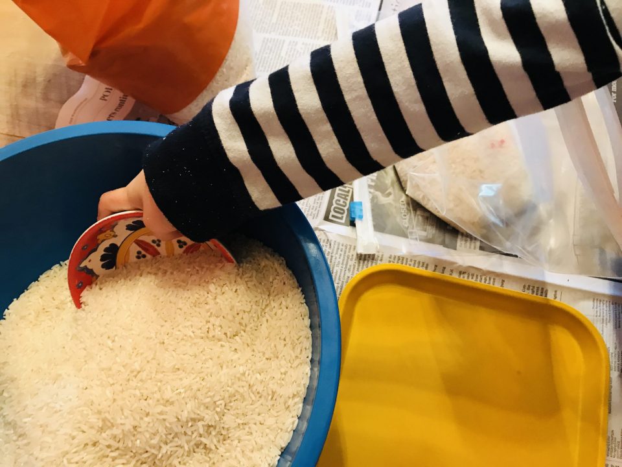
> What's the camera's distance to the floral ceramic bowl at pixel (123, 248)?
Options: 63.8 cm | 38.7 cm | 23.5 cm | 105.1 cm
63.8 cm
